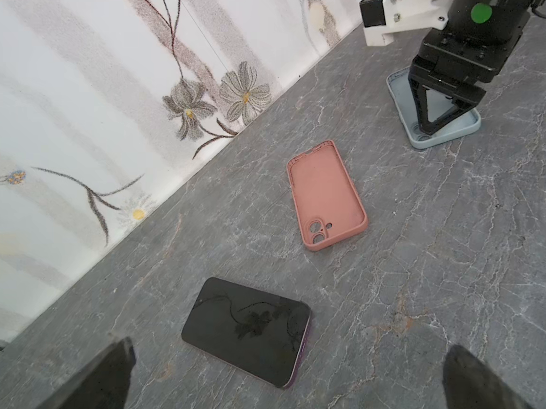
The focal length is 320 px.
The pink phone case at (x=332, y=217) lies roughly 27.3 cm from the fingertips.
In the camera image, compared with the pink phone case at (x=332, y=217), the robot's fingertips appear lower.
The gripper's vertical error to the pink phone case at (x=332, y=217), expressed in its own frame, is 11.4 cm down.
